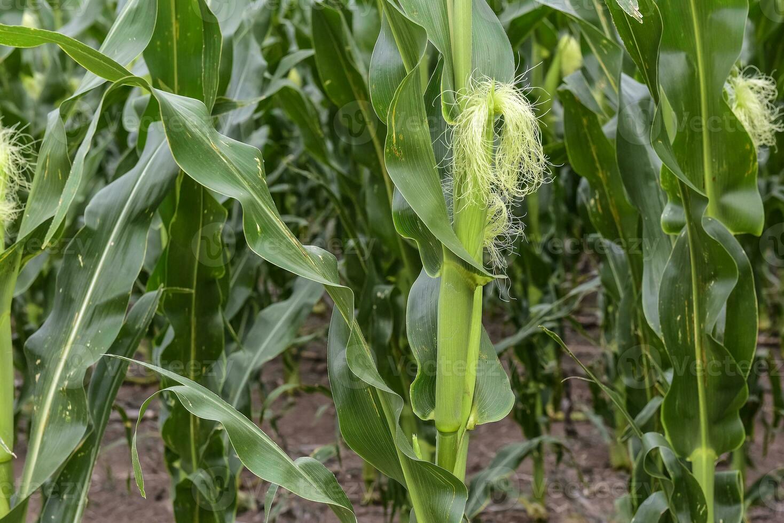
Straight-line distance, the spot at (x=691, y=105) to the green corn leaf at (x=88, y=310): 60.1 cm.
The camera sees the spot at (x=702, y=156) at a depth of 103.9 cm.
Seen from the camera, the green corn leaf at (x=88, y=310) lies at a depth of 104.9 cm.
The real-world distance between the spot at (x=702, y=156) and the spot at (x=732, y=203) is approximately 5.5 cm.
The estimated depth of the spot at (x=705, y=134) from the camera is 102.6 cm.
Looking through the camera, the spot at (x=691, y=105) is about 101.2 cm away.
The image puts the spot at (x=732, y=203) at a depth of 104.8 cm.
